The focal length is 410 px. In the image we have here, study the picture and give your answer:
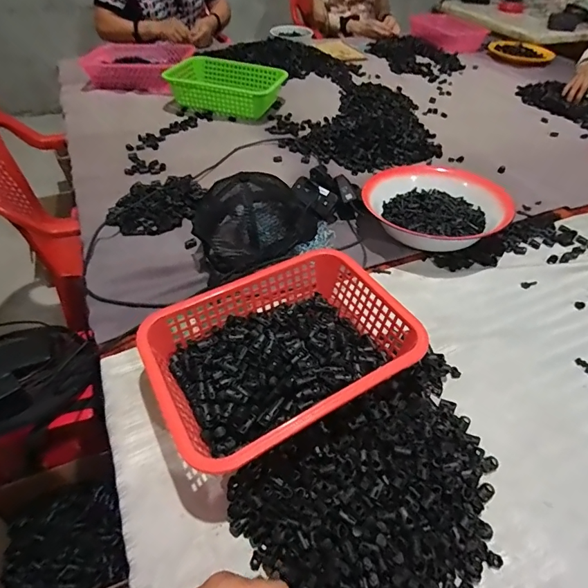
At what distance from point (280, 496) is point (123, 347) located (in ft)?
0.955

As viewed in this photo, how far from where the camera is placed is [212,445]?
1.430ft

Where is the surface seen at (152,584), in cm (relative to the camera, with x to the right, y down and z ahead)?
(-12.9, 26.5, 37.4)

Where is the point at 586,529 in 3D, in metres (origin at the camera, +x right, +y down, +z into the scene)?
(0.298, 0.240, 0.417)

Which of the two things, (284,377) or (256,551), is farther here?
(284,377)

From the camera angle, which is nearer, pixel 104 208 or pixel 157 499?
pixel 157 499

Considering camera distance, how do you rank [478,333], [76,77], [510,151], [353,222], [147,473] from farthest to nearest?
[76,77] > [510,151] > [353,222] > [478,333] > [147,473]

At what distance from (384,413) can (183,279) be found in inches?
14.42

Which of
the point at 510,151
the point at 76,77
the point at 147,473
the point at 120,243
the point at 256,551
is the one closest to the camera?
the point at 256,551

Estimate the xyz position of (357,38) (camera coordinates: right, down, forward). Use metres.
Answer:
(0.254, -1.013, 1.623)

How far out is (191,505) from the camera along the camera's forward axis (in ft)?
1.385

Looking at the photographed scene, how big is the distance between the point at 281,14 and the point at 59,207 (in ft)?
5.858

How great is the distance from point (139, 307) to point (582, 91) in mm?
1373

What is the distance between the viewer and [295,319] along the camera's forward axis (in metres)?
0.555

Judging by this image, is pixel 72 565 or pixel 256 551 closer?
pixel 256 551

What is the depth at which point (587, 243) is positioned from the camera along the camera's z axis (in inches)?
29.16

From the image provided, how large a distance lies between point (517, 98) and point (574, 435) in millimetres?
1137

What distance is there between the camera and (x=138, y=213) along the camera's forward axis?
742 mm

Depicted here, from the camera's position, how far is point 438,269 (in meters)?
0.683

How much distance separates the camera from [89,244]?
68.5 centimetres

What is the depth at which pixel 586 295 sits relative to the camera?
0.653 meters

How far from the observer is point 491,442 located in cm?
47.4

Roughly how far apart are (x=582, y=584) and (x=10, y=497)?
34.07 inches
